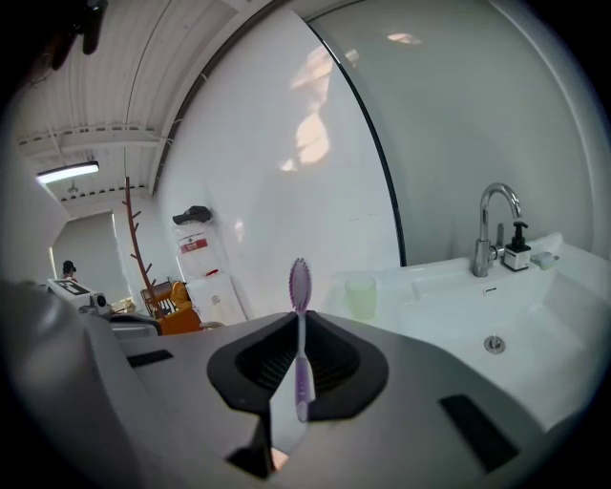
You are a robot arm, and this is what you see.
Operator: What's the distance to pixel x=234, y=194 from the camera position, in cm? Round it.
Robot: About 78 cm from the camera.
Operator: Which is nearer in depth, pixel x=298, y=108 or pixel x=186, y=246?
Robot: That would be pixel x=298, y=108.
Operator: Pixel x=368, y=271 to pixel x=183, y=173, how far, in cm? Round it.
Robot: They're about 189 cm apart.
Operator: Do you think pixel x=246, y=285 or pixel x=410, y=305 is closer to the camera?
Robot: Pixel x=410, y=305, by the look of it.
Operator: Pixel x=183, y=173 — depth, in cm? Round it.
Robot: Depth: 118 cm.
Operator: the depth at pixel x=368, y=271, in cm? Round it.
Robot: Looks like 49 cm.
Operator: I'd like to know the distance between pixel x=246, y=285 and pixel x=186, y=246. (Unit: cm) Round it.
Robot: About 49 cm.
